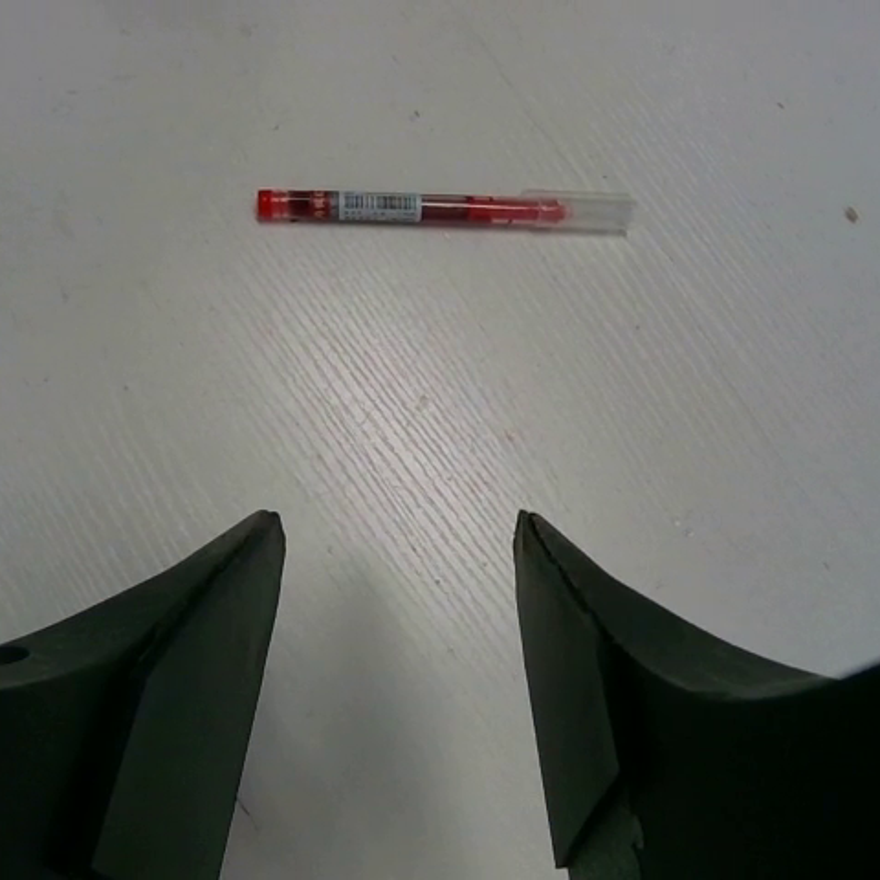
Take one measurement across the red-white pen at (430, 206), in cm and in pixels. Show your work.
Real size: about 14.3 cm
Endpoints: (257, 200), (632, 214)
Apparent size = sqrt((632 - 257)^2 + (214 - 200)^2) = 375 px
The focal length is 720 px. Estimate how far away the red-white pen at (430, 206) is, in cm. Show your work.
Distance from the camera = focal length * real size / apparent size = 720 * 14.3 / 375 = 27.5 cm
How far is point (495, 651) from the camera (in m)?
0.244
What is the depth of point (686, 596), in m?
0.259
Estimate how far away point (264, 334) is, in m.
0.250
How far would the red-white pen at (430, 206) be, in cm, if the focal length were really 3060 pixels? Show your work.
Distance from the camera = focal length * real size / apparent size = 3060 * 14.3 / 375 = 116.7 cm
